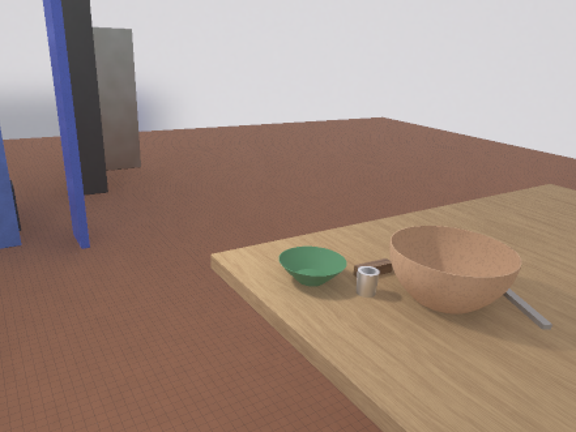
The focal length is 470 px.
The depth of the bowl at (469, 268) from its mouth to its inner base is 8.0 cm.
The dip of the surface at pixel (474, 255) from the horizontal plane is 68 degrees.
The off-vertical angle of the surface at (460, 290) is 14 degrees.
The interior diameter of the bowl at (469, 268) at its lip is 17.9 cm.
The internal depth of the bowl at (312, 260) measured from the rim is 2.9 cm.
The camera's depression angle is 20 degrees.
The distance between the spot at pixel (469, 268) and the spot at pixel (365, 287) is 18.9 cm.
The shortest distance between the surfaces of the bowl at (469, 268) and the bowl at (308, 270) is 6.7 cm.
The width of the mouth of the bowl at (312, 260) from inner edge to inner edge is 10.6 cm.
